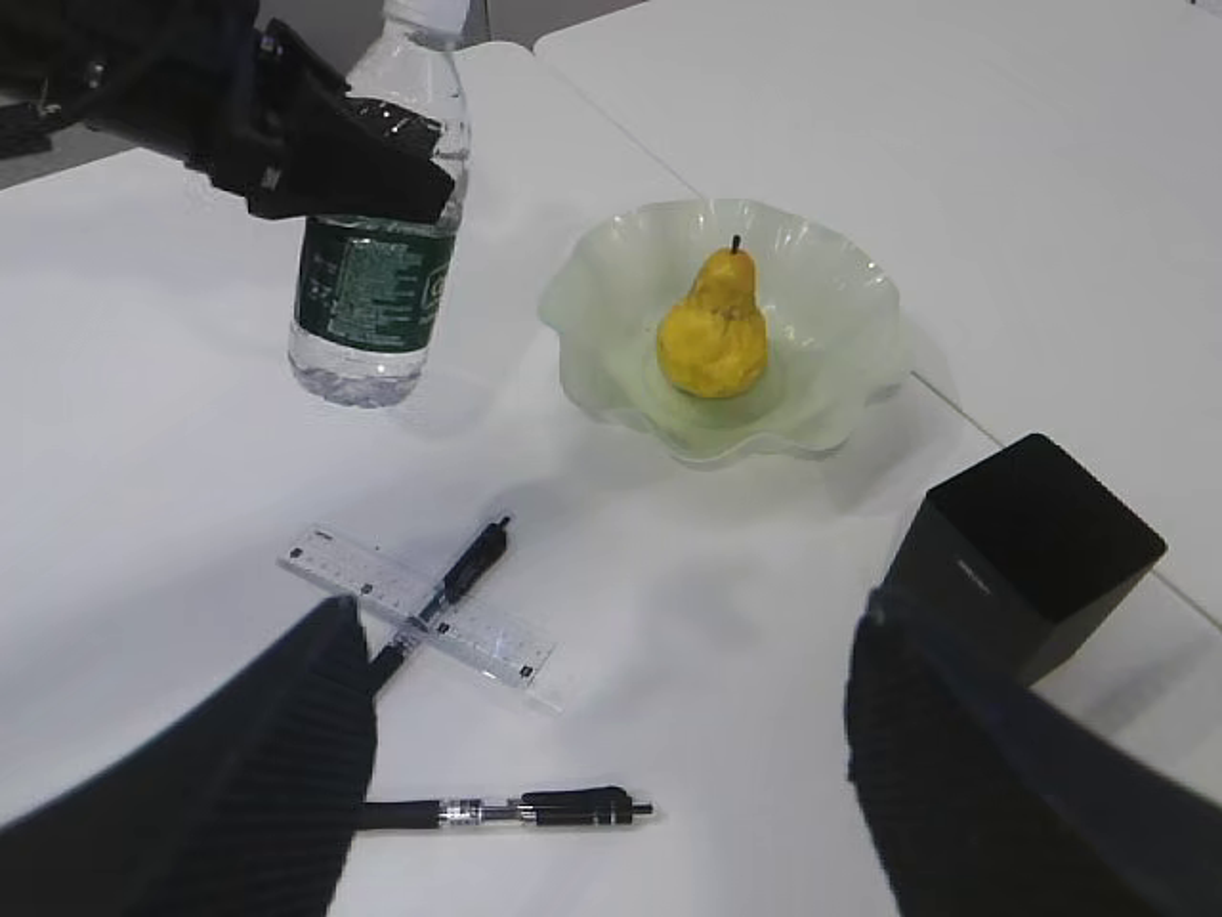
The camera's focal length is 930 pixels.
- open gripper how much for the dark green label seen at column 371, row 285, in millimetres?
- 56 mm
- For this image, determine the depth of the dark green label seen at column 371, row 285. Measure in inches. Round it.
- 15 in
